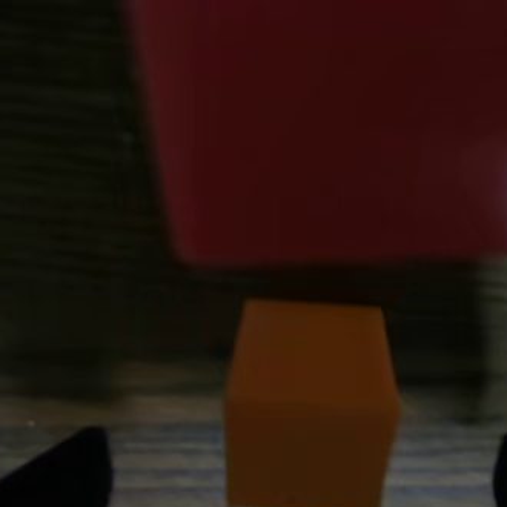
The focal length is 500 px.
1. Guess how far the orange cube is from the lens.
The depth of the orange cube is 7.1 cm.
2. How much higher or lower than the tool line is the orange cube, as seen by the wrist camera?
Looking through the wrist camera, the vertical separation between the gripper's forward line and the orange cube is 2.7 cm up.
